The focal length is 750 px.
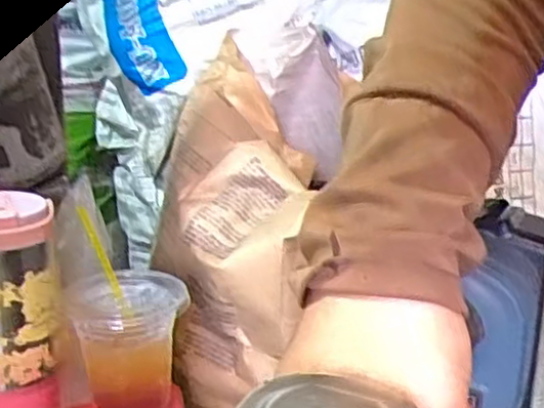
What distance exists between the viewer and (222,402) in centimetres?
87.3

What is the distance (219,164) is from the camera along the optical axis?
895mm

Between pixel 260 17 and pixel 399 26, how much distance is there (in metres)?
0.810

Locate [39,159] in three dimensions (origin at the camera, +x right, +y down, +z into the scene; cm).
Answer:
(-20.4, -3.9, 66.9)

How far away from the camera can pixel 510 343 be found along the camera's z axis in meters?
0.324

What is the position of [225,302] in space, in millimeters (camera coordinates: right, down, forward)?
(-52, 111, 839)

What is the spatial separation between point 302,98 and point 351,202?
0.799 m

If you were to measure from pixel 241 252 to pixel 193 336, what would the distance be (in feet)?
0.487

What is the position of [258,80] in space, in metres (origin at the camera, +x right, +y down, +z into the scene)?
(-0.018, -0.167, 1.022)

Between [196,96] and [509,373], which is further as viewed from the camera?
[196,96]

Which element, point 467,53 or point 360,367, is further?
point 467,53

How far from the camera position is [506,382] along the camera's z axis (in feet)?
1.071

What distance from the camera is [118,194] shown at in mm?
1270

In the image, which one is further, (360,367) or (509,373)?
(509,373)

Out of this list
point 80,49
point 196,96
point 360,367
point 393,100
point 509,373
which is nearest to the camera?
point 360,367

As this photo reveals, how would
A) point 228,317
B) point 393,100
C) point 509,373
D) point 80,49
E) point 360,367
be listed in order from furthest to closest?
point 80,49
point 228,317
point 509,373
point 393,100
point 360,367

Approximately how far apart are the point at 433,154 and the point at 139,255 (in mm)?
1006

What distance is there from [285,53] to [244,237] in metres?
0.306

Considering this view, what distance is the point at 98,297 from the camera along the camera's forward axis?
0.716 m

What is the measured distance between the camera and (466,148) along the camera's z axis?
0.876 ft

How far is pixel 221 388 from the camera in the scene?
0.877 meters

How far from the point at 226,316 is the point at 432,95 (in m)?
0.616

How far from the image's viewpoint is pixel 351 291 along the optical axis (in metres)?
0.249
